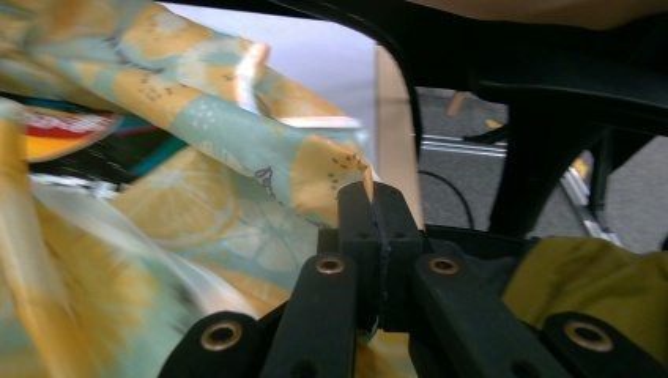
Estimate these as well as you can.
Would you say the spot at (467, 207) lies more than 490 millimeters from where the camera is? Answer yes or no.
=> Yes
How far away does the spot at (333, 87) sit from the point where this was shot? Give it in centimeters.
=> Roughly 31.1 centimeters
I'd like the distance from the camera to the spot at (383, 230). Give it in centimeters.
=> Roughly 8.3 centimeters
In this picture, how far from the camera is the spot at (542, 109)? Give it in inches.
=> Roughly 12.5 inches
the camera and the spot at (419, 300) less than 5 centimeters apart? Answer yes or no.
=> No
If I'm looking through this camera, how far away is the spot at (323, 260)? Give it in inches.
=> Roughly 2.9 inches
